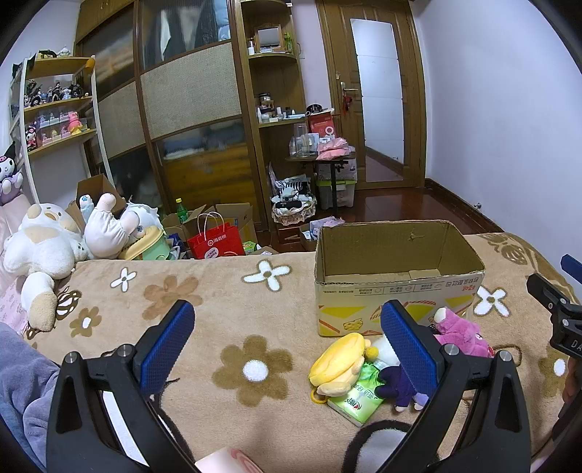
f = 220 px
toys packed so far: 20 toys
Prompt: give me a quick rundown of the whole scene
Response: A room with a brown flower-patterned covering in the foreground, with an open cardboard box and a few soft toys on it. Behind it are a tall wardrobe with sliding panels, a wooden door and some bags and boxes. A white shelf of small figures stands on the left, with larger plush toys below it.

Prompt: Depth reading at the yellow plush at pixel (340, 360)? Measure in meters. Format: JSON
Response: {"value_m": 0.202}

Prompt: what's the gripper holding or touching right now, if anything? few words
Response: nothing, jaws look empty

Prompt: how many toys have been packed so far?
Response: 20 toys have been packed so far.

Prompt: In terms of depth, which comes first from the camera: the small table at pixel (333, 176) or the flowered brown blanket at pixel (218, 309)? Format: JSON
Response: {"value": "flowered brown blanket"}

Prompt: How far into the scene is the pink bear at pixel (460, 333), counting from the camera? Measure in meters. Format: JSON
Response: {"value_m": 0.189}

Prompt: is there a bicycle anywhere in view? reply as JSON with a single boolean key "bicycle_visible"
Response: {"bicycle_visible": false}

Prompt: Estimate the distance between the camera and the purple plush at pixel (395, 384). Measure in meters. Format: JSON
Response: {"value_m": 0.184}

